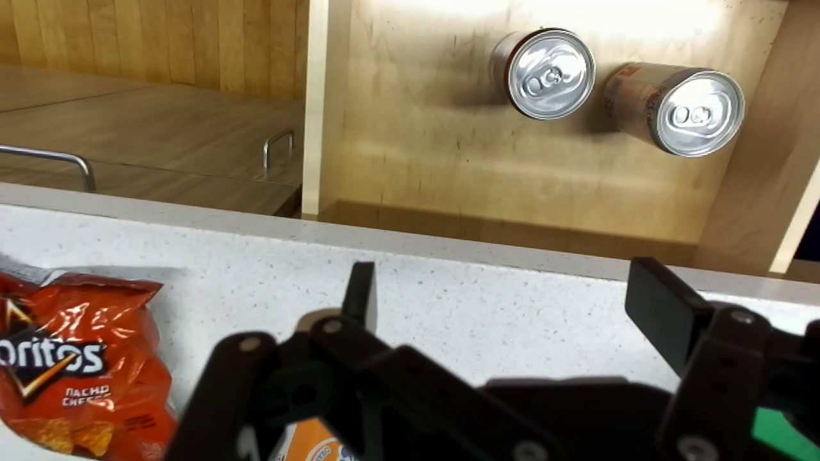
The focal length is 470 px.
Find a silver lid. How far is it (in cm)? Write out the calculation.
Pixel: (551, 75)
Endpoints: (519, 45), (580, 105)
Span in pixels = sqrt((580 - 519)**2 + (105 - 45)**2) = 86 px
Actual span ~ 5.4 cm
Distance = focal length * actual span / span in pixels = 470 * 5.4 / 86 = 29.5 cm
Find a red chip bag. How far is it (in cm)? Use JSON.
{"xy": [84, 375], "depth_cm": 25.9}
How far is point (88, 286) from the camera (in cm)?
26.0
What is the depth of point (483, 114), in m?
0.41
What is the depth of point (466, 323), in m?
0.30
